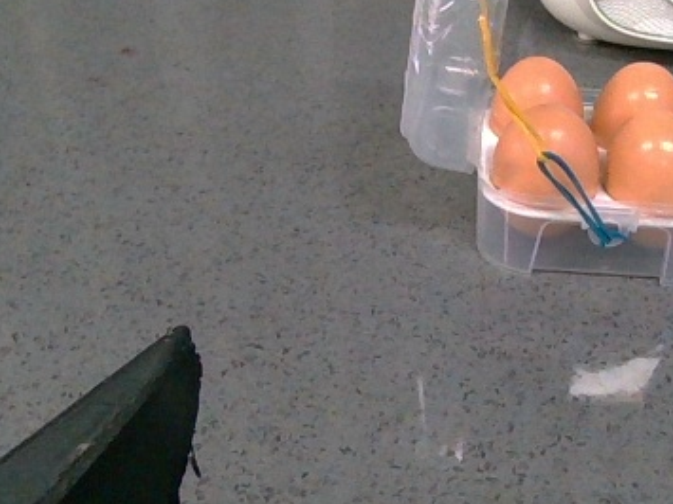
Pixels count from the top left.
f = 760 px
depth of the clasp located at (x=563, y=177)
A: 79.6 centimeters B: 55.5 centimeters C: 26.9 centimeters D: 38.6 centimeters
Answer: C
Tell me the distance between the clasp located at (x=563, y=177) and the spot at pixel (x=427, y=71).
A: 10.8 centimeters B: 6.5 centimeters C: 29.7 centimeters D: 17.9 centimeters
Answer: B
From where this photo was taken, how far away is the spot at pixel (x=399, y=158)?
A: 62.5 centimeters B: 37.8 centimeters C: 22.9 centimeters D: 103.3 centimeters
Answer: B
